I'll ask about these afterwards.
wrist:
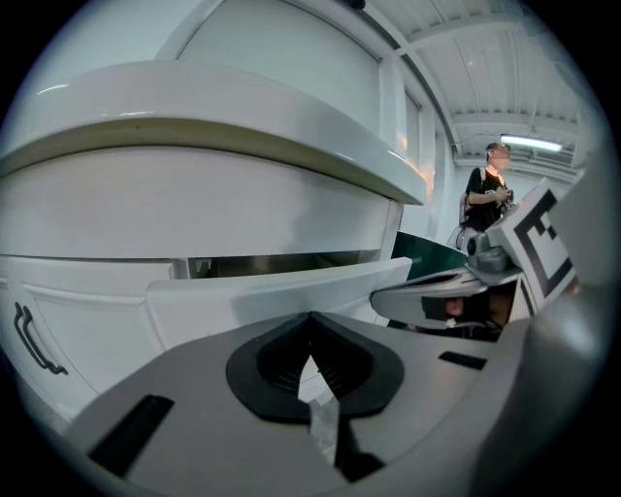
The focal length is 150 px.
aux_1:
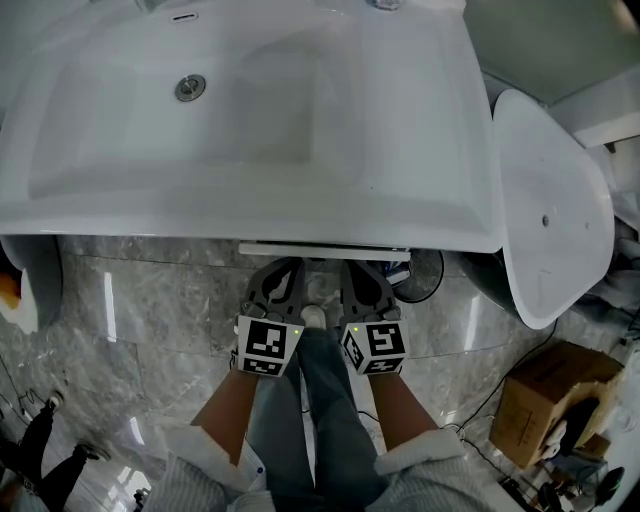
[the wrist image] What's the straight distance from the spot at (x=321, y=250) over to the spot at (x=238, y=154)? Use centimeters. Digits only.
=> 12.9
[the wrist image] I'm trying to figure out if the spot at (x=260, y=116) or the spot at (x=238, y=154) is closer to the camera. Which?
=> spot at (x=260, y=116)
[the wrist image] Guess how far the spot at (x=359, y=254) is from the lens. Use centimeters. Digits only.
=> 28.4
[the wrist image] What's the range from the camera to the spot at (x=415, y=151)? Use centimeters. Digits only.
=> 142.4
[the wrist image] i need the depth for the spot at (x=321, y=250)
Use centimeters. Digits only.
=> 17.2
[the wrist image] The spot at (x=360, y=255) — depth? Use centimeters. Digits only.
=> 28.1
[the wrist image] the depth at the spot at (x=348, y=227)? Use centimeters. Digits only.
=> 18.7
